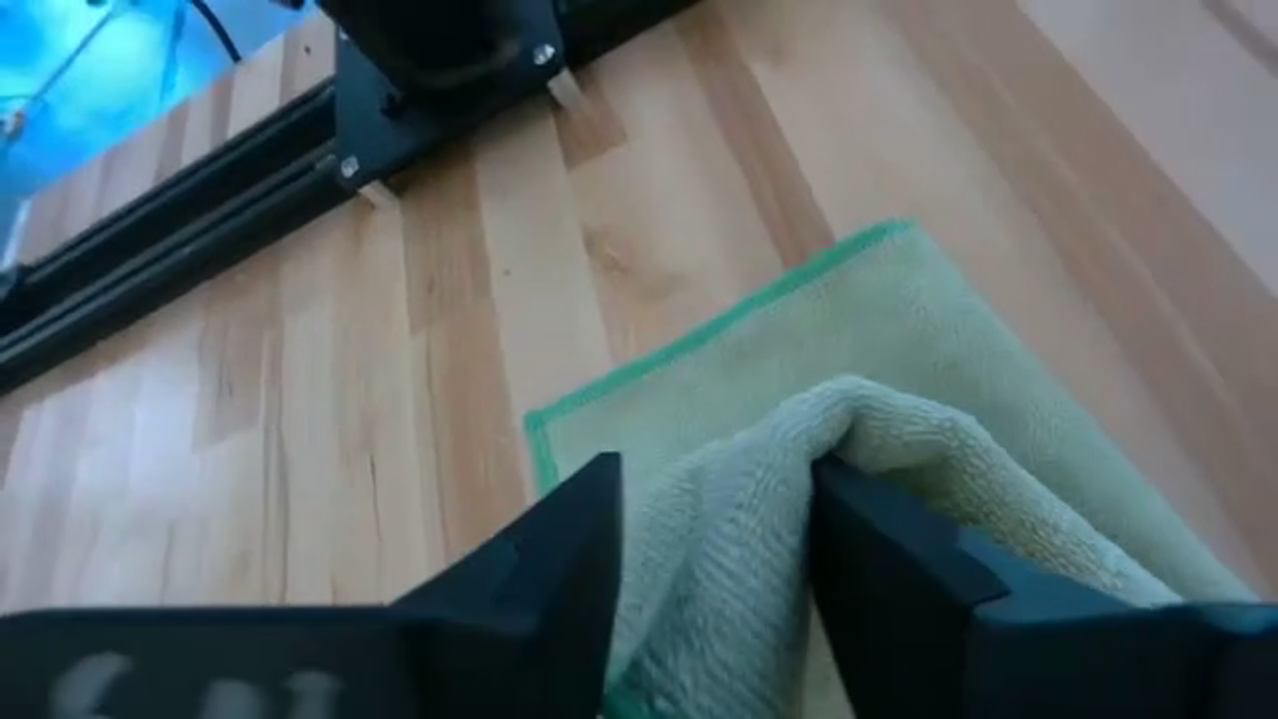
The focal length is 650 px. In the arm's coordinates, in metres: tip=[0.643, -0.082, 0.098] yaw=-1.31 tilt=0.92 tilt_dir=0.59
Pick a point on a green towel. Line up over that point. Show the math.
Green towel: at (739, 498)
Spot straight below the gripper: (704, 479)
Error right in the picture ≈ 0.009 m
Error up in the picture ≈ -0.006 m
Picture right, in the arm's axes = (cos(yaw), sin(yaw)) = (cos(-1.31), sin(-1.31)) = (0.258, -0.966)
Picture up, in the arm's axes = (-sin(yaw), cos(yaw)) = (0.966, 0.258)
Move = error right × picture right + error up × picture up = 0.009 × (0.258, -0.966) + (-0.006) × (0.966, 0.258) = (-0.003, -0.010) m
Goal = tip + move = (0.643, -0.082) + (-0.003, -0.010) = (0.640, -0.092) m
Length of the move = √((-0.003)² + (-0.010)²) = 0.010 m
Lined up to begin with (within 0.02 m)? 0.010 < 0.02, so yes
